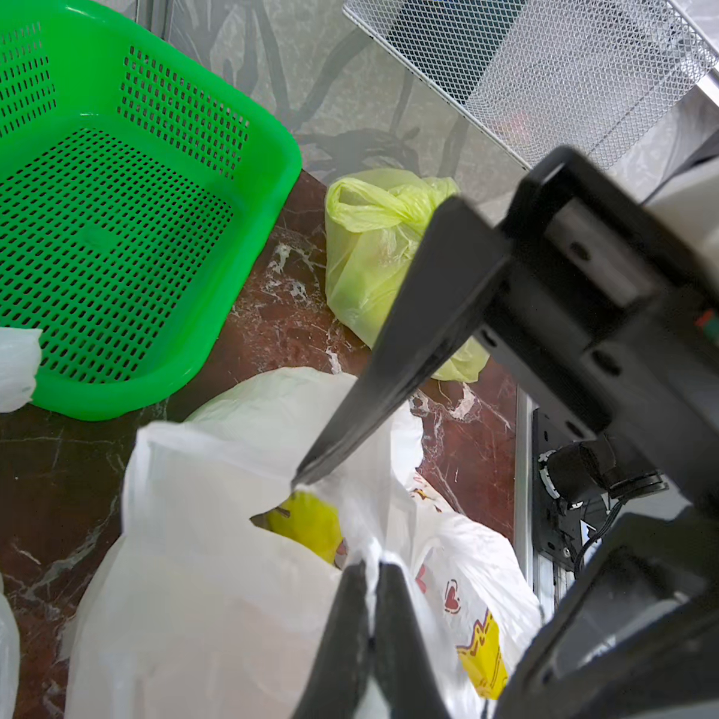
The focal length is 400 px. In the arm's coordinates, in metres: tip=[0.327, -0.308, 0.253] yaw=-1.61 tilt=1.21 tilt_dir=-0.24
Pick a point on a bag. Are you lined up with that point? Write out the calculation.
Bag: at (378, 203)
Spot straight below the gripper: (198, 667)
Error right in the image ≈ 0.050 m
Error up in the image ≈ 0.326 m
Image right, in the arm's axes = (cos(yaw), sin(yaw)) = (cos(-1.61), sin(-1.61)) = (-0.039, -0.999)
Image up, in the arm's axes = (-sin(yaw), cos(yaw)) = (0.999, -0.039)
Move = error right * image right + error up * image up = 0.050 * (-0.039, -0.999) + 0.326 * (0.999, -0.039) = (0.324, -0.063) m
Goal = tip + move = (0.327, -0.308) + (0.324, -0.063) = (0.651, -0.371) m
Distance to move = sqrt(0.324^2 + (-0.063)^2) = 0.330 m
Lined up (within 0.02 m)? 0.330 >= 0.02, so no
